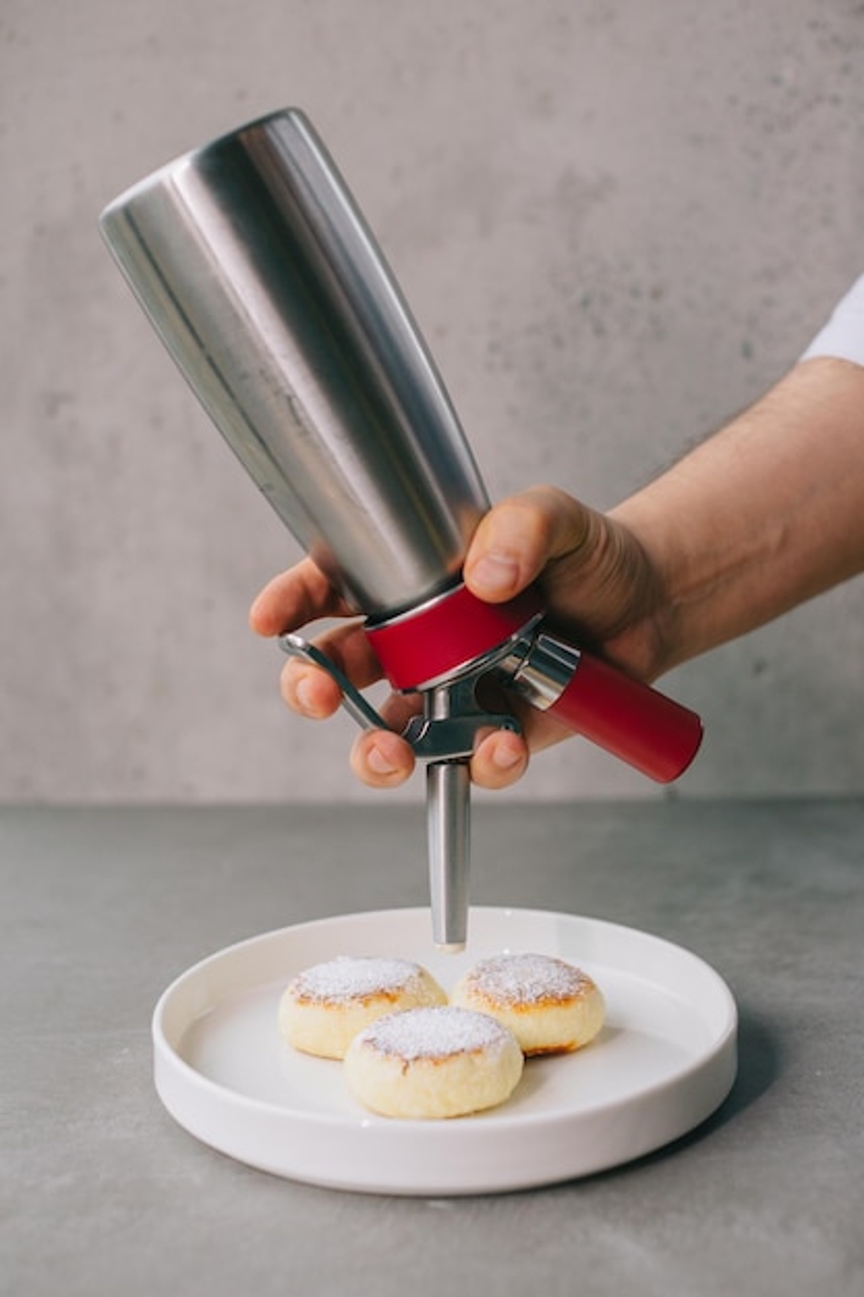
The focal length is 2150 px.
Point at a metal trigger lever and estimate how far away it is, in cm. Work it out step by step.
Location: (419, 728)
Endpoints: (278, 643), (519, 732)
Span in the image = sqrt((519 - 278)**2 + (732 - 643)**2) = 257 px
Actual span ~ 9.5 cm
Depth = focal length * actual span / span in the image = 2150 * 9.5 / 257 = 79.5 cm
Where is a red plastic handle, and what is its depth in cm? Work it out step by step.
Location: (628, 719)
Endpoints: (568, 684), (693, 757)
Span in the image = sqrt((693 - 568)**2 + (757 - 684)**2) = 145 px
Actual span ~ 5.5 cm
Depth = focal length * actual span / span in the image = 2150 * 5.5 / 145 = 81.6 cm
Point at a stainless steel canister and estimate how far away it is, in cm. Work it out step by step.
Location: (305, 355)
Endpoints: (193, 152), (434, 595)
Span in the image = sqrt((434 - 193)**2 + (595 - 152)**2) = 504 px
Actual span ~ 17.0 cm
Depth = focal length * actual span / span in the image = 2150 * 17.0 / 504 = 72.5 cm
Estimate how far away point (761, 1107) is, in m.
0.77
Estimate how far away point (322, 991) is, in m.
0.80
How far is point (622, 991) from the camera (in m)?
0.86
